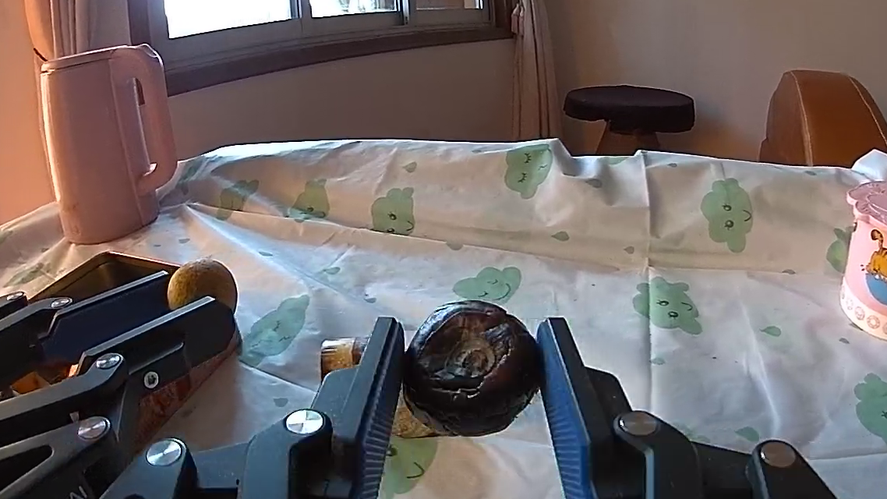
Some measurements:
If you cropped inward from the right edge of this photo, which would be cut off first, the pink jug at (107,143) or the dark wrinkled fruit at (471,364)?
the dark wrinkled fruit
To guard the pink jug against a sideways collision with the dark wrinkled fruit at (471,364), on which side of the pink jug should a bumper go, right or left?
right
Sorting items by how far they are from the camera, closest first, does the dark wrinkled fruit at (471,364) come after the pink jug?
no
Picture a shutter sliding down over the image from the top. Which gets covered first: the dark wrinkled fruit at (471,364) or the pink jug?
the pink jug
